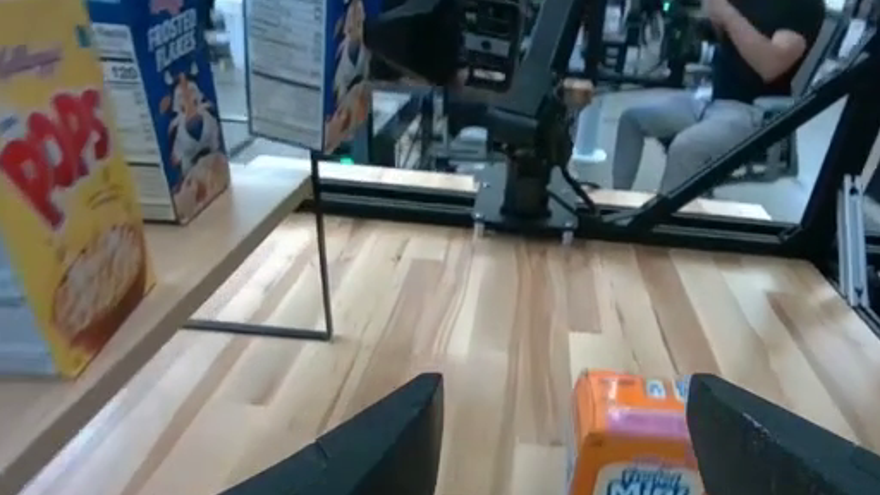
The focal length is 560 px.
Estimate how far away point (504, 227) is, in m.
0.671
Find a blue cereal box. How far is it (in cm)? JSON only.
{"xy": [306, 69], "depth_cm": 26.2}
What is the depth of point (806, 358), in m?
0.518
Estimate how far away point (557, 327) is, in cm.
52.5
